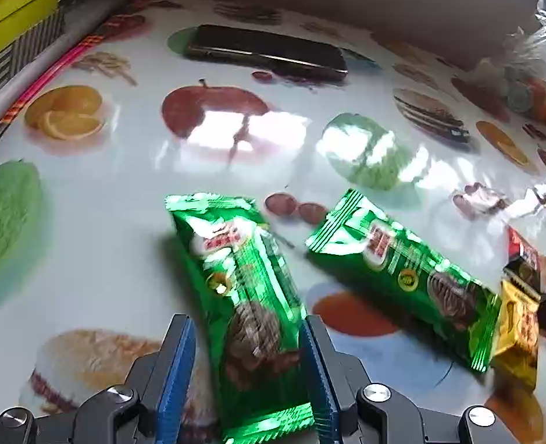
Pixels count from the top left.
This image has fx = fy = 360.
**Question:** Compute the depth of point column 96, row 118 in camera coordinates.
**Answer:** 9.2 in

**Question:** Need to know the nearer one: the green wafer packet at column 241, row 297 or point column 356, row 394.
**Answer:** point column 356, row 394

**Question:** Tell me by how much point column 413, row 196 is farther from the camera than point column 414, row 387.
**Answer:** 3.5 in

**Question:** How far would I have to move to get from point column 479, row 196 to point column 190, row 342 in a straight line?
**Answer:** 10.6 in

**Question:** Checking: how far is point column 514, row 430 from my camera right now?
**Answer:** 5.8 in

**Question:** I'd like the distance from the camera to point column 190, row 342.
**Answer:** 4.1 in

**Question:** quick q: point column 479, row 196 under 20 in from the cam?
**Answer:** yes

